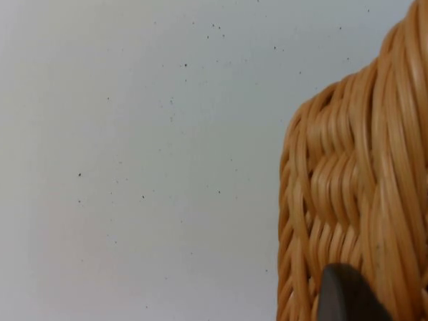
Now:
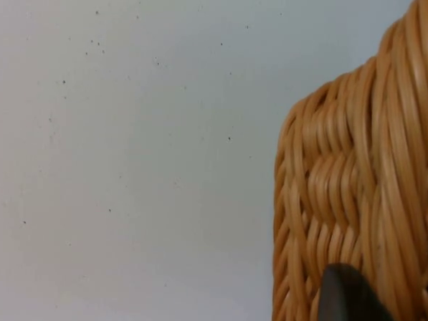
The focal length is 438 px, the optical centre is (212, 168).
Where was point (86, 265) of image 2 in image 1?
[196, 241]
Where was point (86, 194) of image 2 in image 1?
[199, 172]
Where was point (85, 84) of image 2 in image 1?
[204, 65]
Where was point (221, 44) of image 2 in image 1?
[339, 25]
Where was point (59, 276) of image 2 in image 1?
[172, 249]
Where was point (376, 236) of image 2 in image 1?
moved
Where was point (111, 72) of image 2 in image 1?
[229, 53]
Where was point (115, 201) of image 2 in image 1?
[225, 182]
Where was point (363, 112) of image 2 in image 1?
moved
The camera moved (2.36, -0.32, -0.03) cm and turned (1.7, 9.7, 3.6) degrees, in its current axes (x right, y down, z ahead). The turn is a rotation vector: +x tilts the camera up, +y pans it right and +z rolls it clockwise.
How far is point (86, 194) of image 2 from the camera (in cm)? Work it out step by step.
In image 1: (199, 172)
Lens distortion: small
Without the rotation = (199, 172) rotated by (-1.7, -9.7, -3.6) degrees = (124, 188)
Parallax in x = 124 - 86 = 38 px
Pixels from centre = 124 - 212 = -88 px
Depth = (focal length * move right - pixels from centre * move ahead) / parallax = (438 * 2.36 - (-88) * (-0.03)) / 38 = (1033.68 - 2.64) / 38 = 1031.04 / 38 = 27.1 cm
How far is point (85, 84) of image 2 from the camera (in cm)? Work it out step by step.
In image 1: (204, 65)
Lens distortion: small
Without the rotation = (204, 65) rotated by (-1.7, -9.7, -3.6) degrees = (123, 80)
Parallax in x = 123 - 85 = 38 px
Pixels from centre = 123 - 212 = -89 px
Depth = (focal length * move right - pixels from centre * move ahead) / parallax = (438 * 2.36 - (-89) * (-0.03)) / 38 = (1033.68 - 2.67) / 38 = 1031.01 / 38 = 27.1 cm
